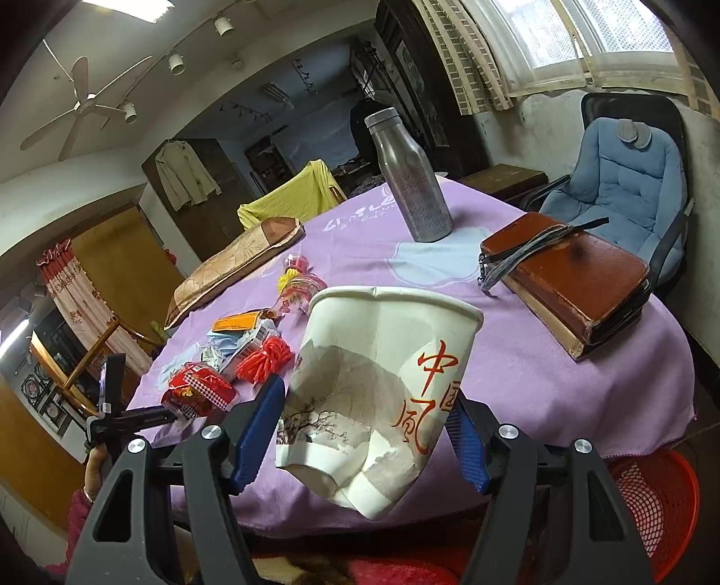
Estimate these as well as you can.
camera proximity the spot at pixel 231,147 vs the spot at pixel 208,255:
The spot at pixel 208,255
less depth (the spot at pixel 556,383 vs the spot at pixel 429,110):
The spot at pixel 556,383
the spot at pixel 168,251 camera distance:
2.34 meters
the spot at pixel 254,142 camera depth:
4.28 meters
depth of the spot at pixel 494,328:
0.21 meters
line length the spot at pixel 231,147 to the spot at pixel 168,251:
2.72 meters
